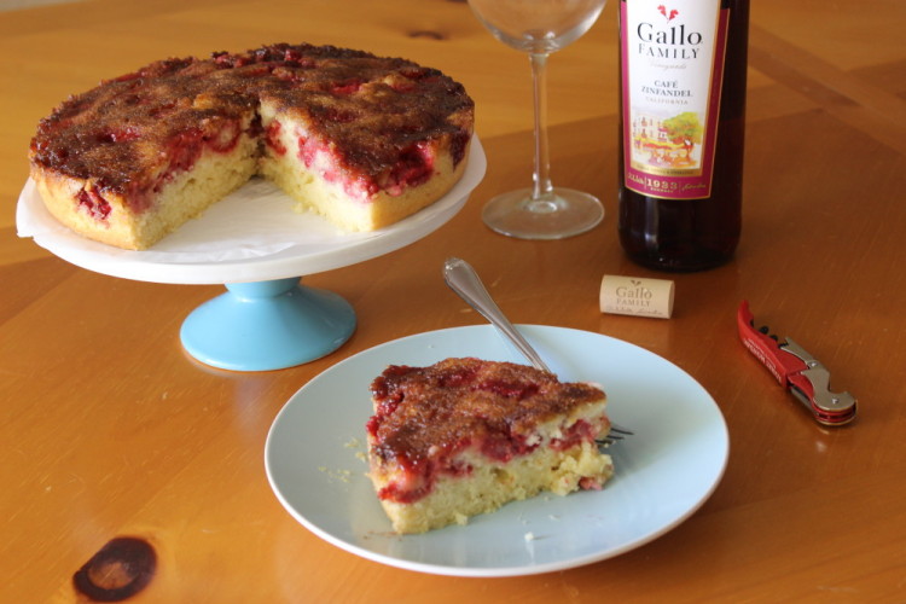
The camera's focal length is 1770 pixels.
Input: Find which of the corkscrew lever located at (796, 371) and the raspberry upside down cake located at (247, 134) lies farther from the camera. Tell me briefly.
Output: The raspberry upside down cake is the farther one.
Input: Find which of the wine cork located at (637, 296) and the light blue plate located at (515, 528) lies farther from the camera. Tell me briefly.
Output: The wine cork is the farther one.
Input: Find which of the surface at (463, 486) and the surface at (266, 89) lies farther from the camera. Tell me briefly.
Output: The surface at (266, 89) is the farther one.
